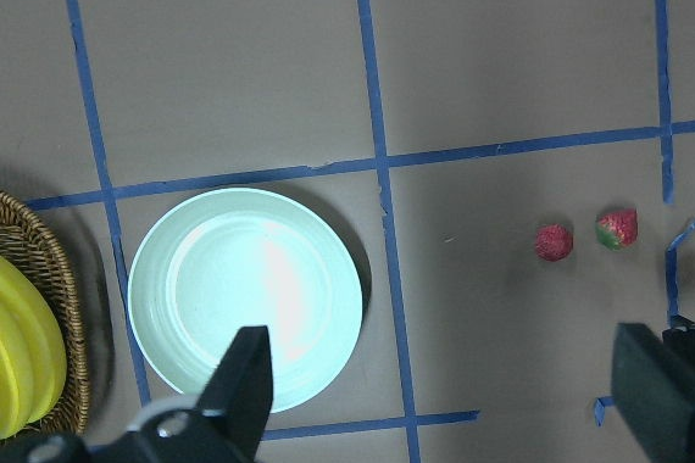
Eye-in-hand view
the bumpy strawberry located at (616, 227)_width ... 1.2 inches.
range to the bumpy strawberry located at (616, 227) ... 18.2 inches.
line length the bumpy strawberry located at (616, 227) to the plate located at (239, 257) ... 12.4 inches.
